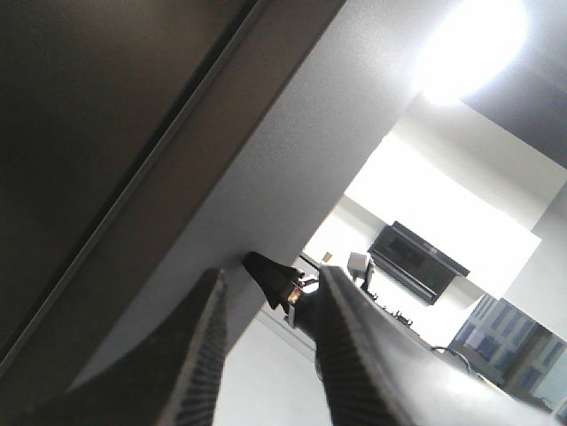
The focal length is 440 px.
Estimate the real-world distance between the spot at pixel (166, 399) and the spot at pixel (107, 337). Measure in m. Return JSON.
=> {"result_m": 0.378}
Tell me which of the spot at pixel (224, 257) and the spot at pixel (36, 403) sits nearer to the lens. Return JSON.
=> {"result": "spot at pixel (36, 403)"}
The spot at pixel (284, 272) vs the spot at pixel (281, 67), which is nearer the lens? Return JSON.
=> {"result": "spot at pixel (281, 67)"}
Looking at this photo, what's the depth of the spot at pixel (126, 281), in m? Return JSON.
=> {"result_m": 0.394}
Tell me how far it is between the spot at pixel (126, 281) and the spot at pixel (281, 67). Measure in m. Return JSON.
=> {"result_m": 0.236}
